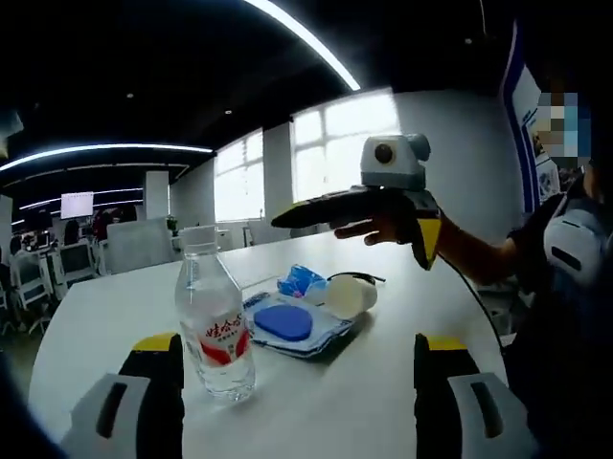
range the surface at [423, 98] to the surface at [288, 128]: 2.25 m.
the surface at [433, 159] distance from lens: 1.88 m.
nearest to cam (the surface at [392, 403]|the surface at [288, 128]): The surface at [392, 403].
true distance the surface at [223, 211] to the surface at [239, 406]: 4.91 m.
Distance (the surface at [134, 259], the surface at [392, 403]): 1.36 m.
